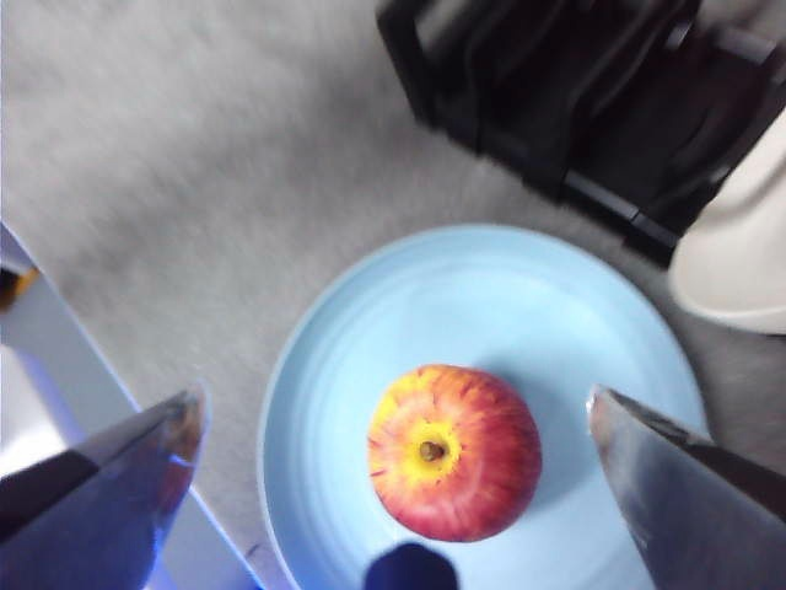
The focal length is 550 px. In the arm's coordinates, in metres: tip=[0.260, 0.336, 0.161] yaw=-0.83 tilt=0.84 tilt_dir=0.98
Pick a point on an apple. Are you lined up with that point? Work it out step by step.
Apple: at (455, 451)
Where the gripper would land, going straight down: (454, 451)
Gap right in the picture ≈ 0.001 m
Gap up in the picture ≈ 0.001 m
Picture right, in the arm's axes = (cos(yaw), sin(yaw)) = (cos(-0.83), sin(-0.83)) = (0.675, -0.738)
Picture up, in the arm's axes = (-sin(yaw), cos(yaw)) = (0.738, 0.675)
Move = gap right × picture right + gap up × picture up = 0.001 × (0.675, -0.738) + 0.001 × (0.738, 0.675) = (0.001, 0.000) m
New position = tip + move = (0.260, 0.336) + (0.001, 0.000) = (0.261, 0.336) m
Distance to move = √(0.001² + 0.000²) = 0.001 m
Lined up (within 0.02 m)? 0.001 < 0.02, so yes
